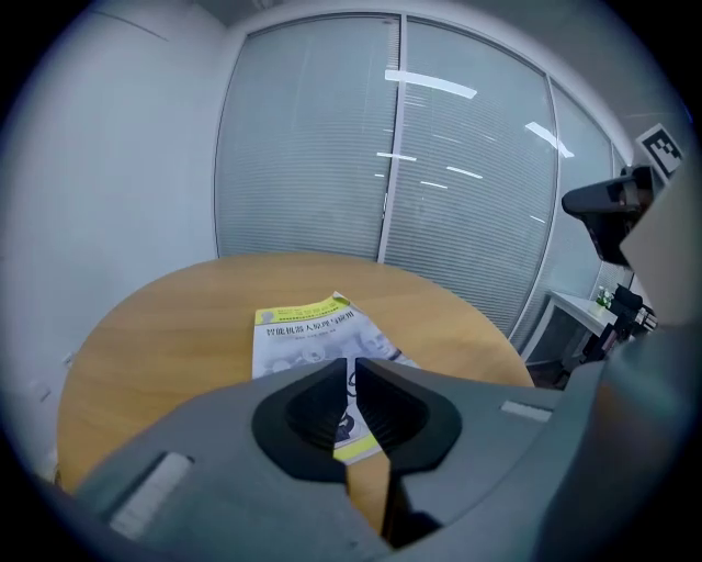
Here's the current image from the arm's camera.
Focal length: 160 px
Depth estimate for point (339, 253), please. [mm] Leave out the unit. 886
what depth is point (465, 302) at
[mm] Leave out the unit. 466
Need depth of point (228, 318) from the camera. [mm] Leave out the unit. 270
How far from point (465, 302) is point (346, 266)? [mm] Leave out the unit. 444
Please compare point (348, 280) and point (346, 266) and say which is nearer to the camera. point (348, 280)
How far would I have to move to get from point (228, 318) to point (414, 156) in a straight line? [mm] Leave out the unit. 953
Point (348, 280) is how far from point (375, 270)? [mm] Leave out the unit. 178
